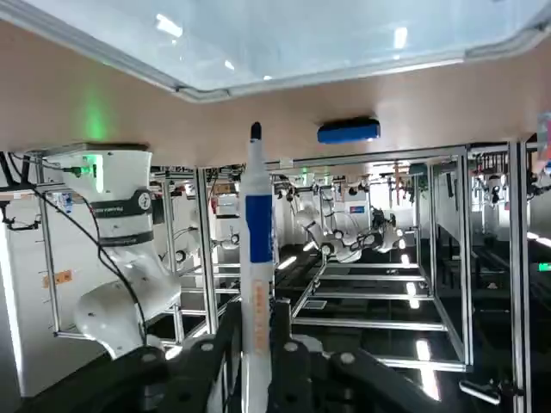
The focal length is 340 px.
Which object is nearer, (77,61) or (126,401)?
(126,401)

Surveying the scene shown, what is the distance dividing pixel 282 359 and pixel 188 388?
3.1 centimetres

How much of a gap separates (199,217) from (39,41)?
1.438 m

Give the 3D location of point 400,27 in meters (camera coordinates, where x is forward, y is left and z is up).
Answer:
(0.223, -0.083, 0.124)

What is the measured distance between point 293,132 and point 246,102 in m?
0.269

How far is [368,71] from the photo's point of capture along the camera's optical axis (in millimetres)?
295

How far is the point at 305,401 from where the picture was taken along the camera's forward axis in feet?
0.250

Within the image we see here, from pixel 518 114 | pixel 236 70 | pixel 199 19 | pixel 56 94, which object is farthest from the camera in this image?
pixel 518 114

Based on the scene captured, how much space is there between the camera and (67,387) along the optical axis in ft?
0.292

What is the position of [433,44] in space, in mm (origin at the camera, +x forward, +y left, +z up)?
(253, -119, 128)

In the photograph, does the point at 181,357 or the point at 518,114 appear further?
the point at 518,114

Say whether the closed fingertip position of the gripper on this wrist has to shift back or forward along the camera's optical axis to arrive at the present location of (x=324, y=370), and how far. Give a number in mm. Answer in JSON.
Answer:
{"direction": "back", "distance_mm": 51}

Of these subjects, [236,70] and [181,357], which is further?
[236,70]

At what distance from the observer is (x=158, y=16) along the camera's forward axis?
0.186 m

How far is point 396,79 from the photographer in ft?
1.135

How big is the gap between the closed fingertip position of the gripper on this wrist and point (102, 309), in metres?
0.604

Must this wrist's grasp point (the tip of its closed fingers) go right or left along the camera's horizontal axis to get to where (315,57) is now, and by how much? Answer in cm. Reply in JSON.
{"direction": "right", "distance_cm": 3.9}

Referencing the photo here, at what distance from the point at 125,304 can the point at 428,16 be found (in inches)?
26.94

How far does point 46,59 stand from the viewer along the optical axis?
244mm

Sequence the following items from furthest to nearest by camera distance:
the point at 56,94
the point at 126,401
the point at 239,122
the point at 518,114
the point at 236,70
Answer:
the point at 518,114 → the point at 239,122 → the point at 56,94 → the point at 236,70 → the point at 126,401

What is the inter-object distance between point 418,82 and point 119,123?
1.311 feet

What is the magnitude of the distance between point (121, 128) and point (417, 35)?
1.439ft

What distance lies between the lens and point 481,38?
0.245 meters

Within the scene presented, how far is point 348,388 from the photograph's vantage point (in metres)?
0.097

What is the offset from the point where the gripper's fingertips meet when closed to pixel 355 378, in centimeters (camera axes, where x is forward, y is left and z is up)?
(-6.2, -3.1, 0.4)

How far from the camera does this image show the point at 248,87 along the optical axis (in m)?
0.325

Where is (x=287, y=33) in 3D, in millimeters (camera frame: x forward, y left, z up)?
(221, -7, 118)
